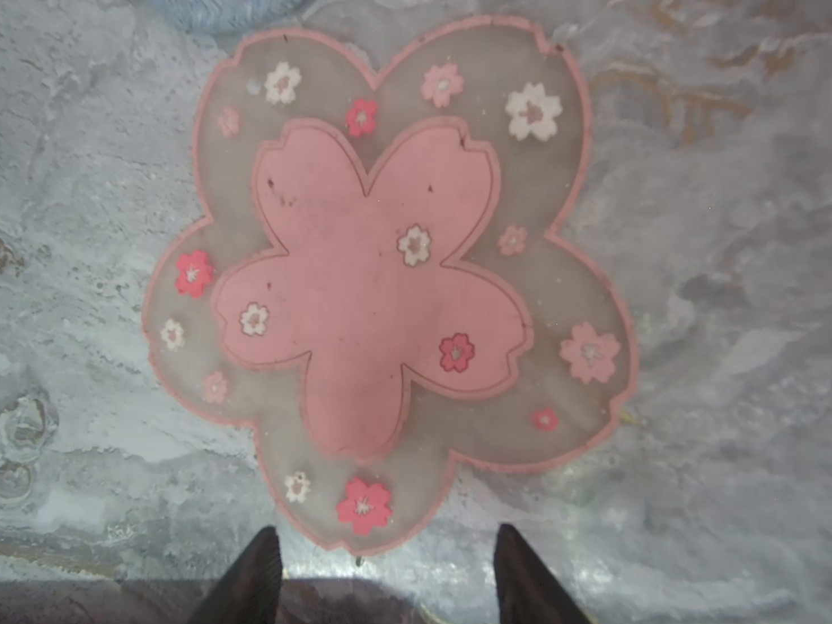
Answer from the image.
the flower coaster at (x=379, y=313) est. width: 5.5 inches.
the flower coaster at (x=379, y=313) z distance from camera: 4.6 inches.
